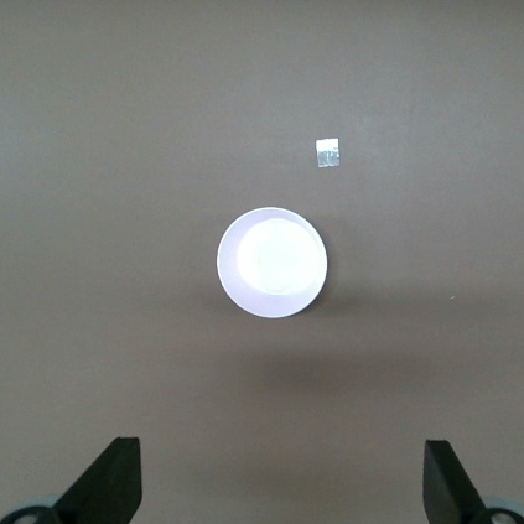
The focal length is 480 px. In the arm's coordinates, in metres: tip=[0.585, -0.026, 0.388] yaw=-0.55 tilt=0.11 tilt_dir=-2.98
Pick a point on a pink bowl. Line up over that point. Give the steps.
Pink bowl: pixel (271, 263)
Spot straight below the gripper: (334, 267)
Gap right in the picture: about -0.072 m
Gap up in the picture: about 0.005 m
Picture right, in the arm's axes = (cos(yaw), sin(yaw)) = (cos(-0.55), sin(-0.55)) = (0.853, -0.523)
Picture up, in the arm's axes = (-sin(yaw), cos(yaw)) = (0.523, 0.853)
Move = gap right * picture right + gap up * picture up = -0.072 * (0.853, -0.523) + 0.005 * (0.523, 0.853) = (-0.059, 0.042) m
Target = tip + move = (0.585, -0.026) + (-0.059, 0.042) = (0.526, 0.016) m
Distance to move = sqrt((-0.059)^2 + 0.042^2) = 0.072 m
Lined up to begin with (within 0.02 m)? 0.072 >= 0.02, so no
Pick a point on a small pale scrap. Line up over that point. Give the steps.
Small pale scrap: pixel (328, 154)
Spot straight below the gripper: (334, 267)
Gap right in the picture: about -0.005 m
Gap up in the picture: about 0.127 m
Picture right, in the arm's axes = (cos(yaw), sin(yaw)) = (cos(-0.55), sin(-0.55)) = (0.853, -0.523)
Picture up, in the arm's axes = (-sin(yaw), cos(yaw)) = (0.523, 0.853)
Move = gap right * picture right + gap up * picture up = -0.005 * (0.853, -0.523) + 0.127 * (0.523, 0.853) = (0.062, 0.111) m
Target = tip + move = (0.585, -0.026) + (0.062, 0.111) = (0.647, 0.085) m
Distance to move = sqrt(0.062^2 + 0.111^2) = 0.127 m
Lined up to begin with (within 0.02 m)? 0.127 >= 0.02, so no
